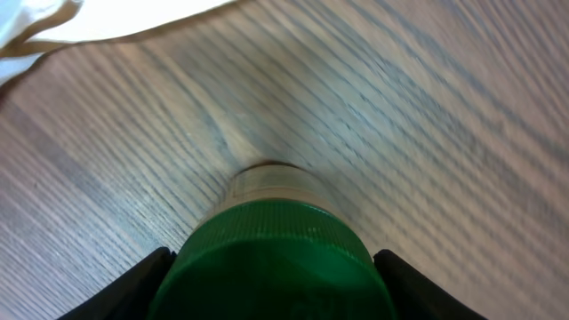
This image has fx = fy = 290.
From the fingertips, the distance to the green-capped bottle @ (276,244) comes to 3.1 cm.
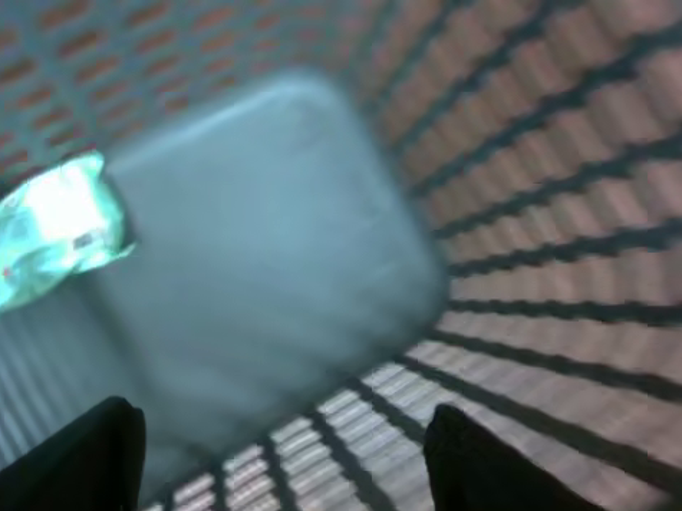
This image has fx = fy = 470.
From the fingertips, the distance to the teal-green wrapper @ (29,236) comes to 26.9 cm.
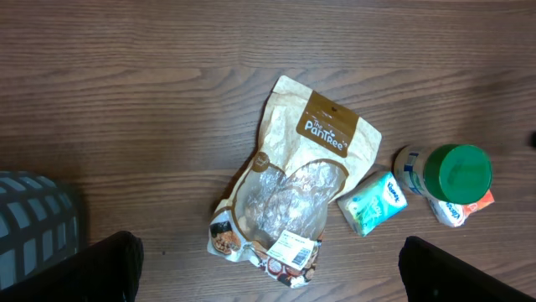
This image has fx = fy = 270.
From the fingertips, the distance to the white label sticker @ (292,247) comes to 22.4 cm.
